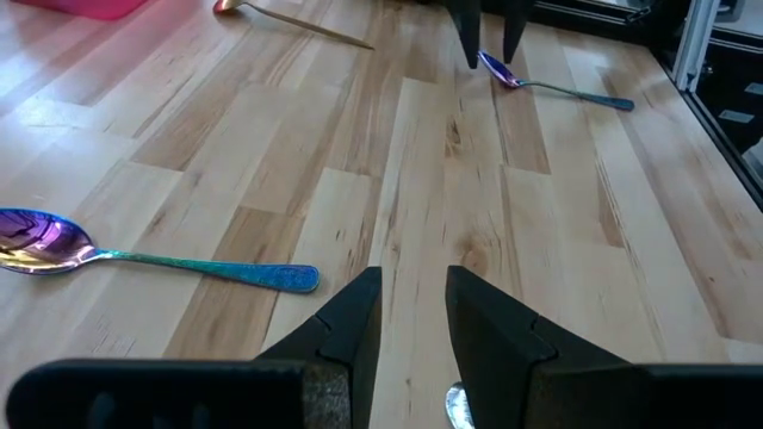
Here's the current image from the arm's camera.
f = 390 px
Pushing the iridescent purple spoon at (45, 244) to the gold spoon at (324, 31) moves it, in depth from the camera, farther
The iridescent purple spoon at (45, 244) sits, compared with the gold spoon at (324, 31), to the left in the photo.
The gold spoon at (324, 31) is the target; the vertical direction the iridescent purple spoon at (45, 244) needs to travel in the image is up.
